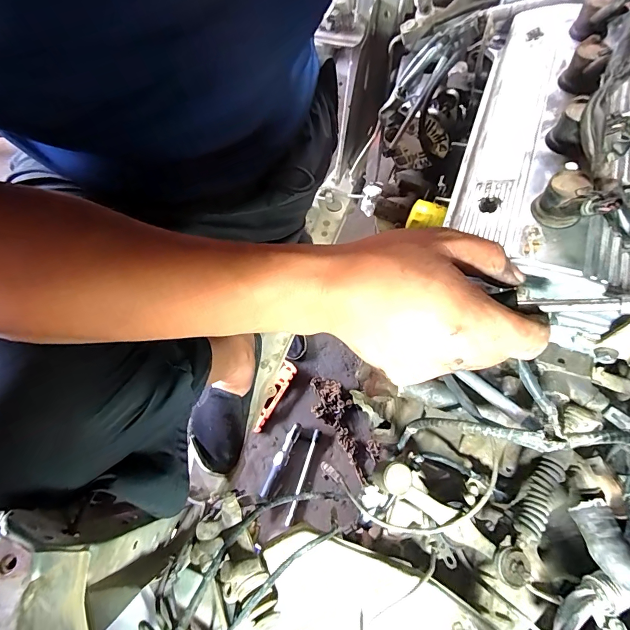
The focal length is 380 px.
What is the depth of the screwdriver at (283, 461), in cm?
115.2
